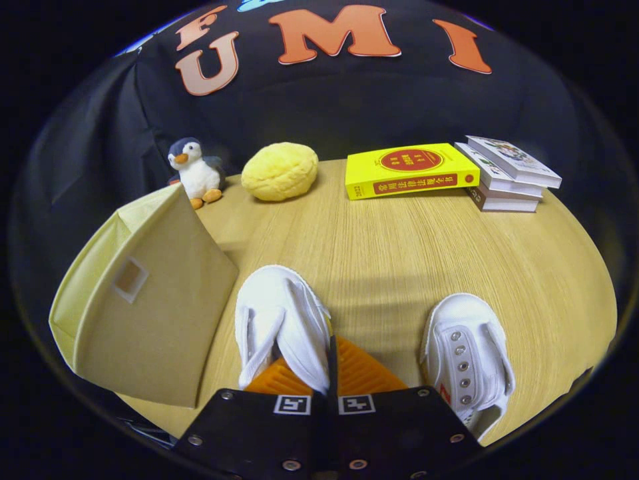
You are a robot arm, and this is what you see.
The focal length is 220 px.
Query: Find the distance between pixel 500,214 and the camera. Report lengths in cm. Format: JSON
Result: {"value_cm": 30.2}
Query: Find the distance between the white canvas shoe at pixel 281,320 and the camera. Report lengths in cm. Format: JSON
Result: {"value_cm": 11.7}
Query: How much is the distance from pixel 196,161 to the white canvas shoe at pixel 281,320? Report lengths in cm. Format: JSON
Result: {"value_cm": 53.7}
Query: Pixel 196,161 — depth? Report lengths in cm. Format: JSON
Result: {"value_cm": 46.3}
Query: Please tell me the depth of pixel 341,347 as seen from the camera. Report lengths in cm. Format: JSON
Result: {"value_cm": 12.0}
Query: Pixel 409,133 is how far from the camera? Report lengths in cm. Format: JSON
Result: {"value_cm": 53.9}
